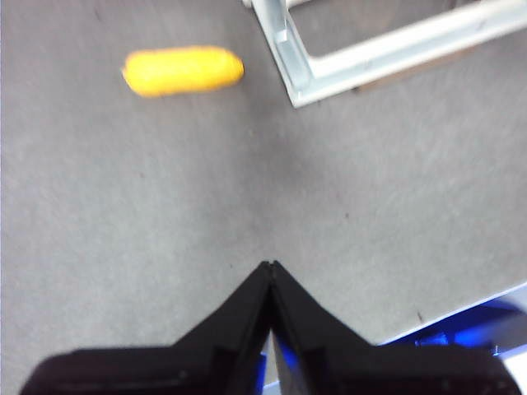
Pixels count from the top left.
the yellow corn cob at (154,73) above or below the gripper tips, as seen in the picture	above
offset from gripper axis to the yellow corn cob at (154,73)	5 inches left / 2 inches up
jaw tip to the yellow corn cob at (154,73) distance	14 inches
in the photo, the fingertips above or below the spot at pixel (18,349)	above
